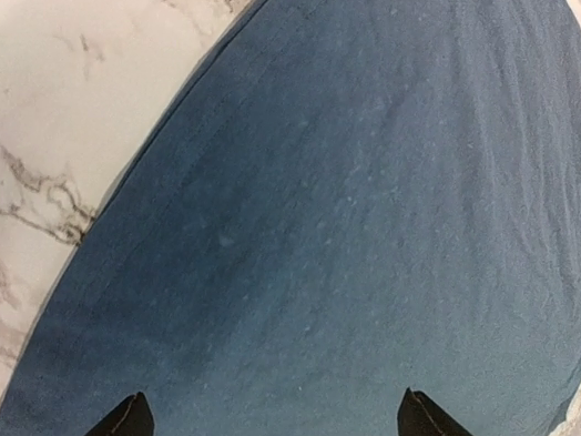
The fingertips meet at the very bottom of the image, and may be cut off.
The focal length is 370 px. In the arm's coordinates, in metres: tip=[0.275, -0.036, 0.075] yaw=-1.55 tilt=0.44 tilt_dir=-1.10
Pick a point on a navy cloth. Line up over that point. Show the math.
Navy cloth: at (367, 210)
Where the gripper would land: (211, 310)
Gap right in the image: about 0.079 m
Gap up in the image: about 0.036 m
Image right, in the arm's axes = (cos(yaw), sin(yaw)) = (cos(-1.55), sin(-1.55)) = (0.021, -1.000)
Image up, in the arm's axes = (-sin(yaw), cos(yaw)) = (1.000, 0.021)
Move = gap right * image right + gap up * image up = 0.079 * (0.021, -1.000) + 0.036 * (1.000, 0.021) = (0.038, -0.078) m
Goal = tip + move = (0.275, -0.036) + (0.038, -0.078) = (0.313, -0.114) m
Distance to move = sqrt(0.038^2 + (-0.078)^2) = 0.087 m
Lined up already (within 0.02 m)? 0.087 >= 0.02, so no
